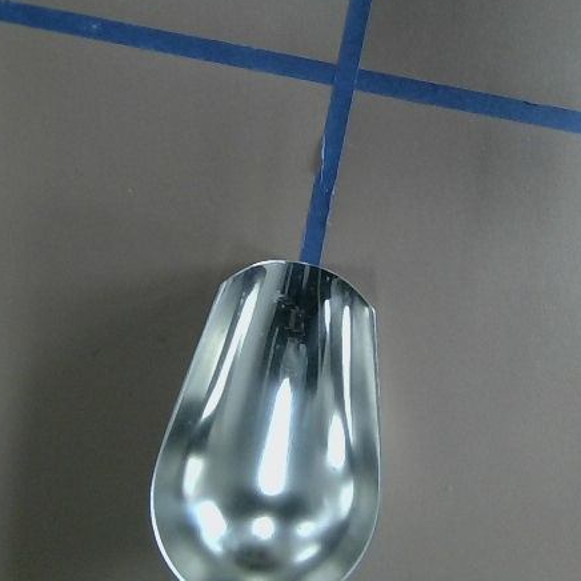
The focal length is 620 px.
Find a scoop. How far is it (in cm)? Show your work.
Position in the image: (275, 435)
Edges: (169, 420), (379, 420)
Span in the image = 379 - 169 = 210 px
Actual span ≈ 9.4 cm
Depth = focal length × actual span / span in the image = 620 × 9.4 / 210 = 27.8 cm
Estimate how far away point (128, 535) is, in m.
0.304
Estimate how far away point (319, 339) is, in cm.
28.2
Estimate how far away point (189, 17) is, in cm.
28.8
